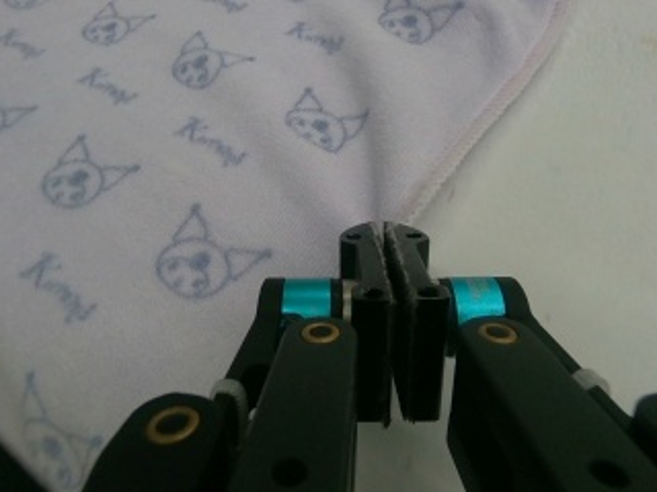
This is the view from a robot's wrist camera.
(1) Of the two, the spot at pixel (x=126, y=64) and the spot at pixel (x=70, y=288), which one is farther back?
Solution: The spot at pixel (x=126, y=64).
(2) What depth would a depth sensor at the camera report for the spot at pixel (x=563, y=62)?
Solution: 15.1 cm.
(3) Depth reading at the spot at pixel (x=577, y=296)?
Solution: 10.9 cm.
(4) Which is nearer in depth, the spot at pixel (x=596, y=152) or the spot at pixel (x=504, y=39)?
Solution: The spot at pixel (x=596, y=152).
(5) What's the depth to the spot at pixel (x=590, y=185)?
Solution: 12.5 cm.
